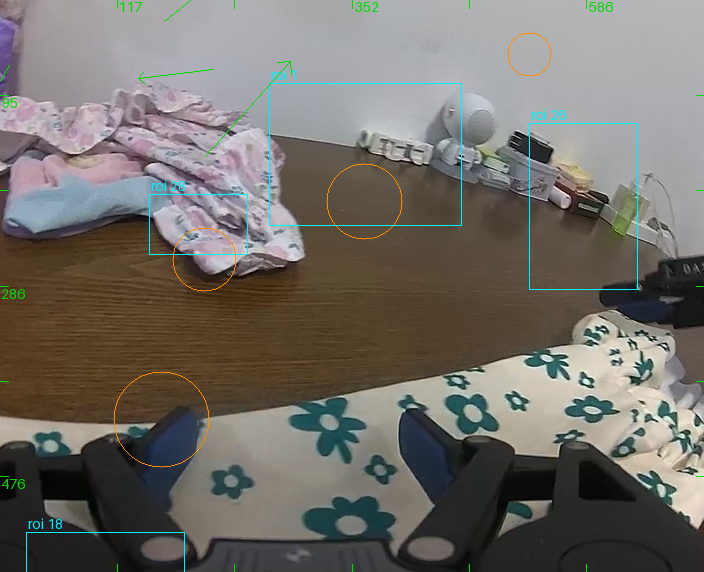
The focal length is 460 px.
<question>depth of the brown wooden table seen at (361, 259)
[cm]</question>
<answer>33.7 cm.</answer>
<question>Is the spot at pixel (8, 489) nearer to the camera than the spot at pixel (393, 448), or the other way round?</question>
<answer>The spot at pixel (8, 489).</answer>
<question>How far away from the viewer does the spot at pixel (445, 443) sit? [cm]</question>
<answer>11.0 cm.</answer>
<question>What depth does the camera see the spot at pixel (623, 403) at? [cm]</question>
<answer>21.3 cm.</answer>
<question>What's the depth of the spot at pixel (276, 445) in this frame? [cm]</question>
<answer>16.4 cm.</answer>
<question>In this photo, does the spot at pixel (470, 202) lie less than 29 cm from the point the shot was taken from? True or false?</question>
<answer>False.</answer>
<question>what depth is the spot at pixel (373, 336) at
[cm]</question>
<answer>25.9 cm.</answer>
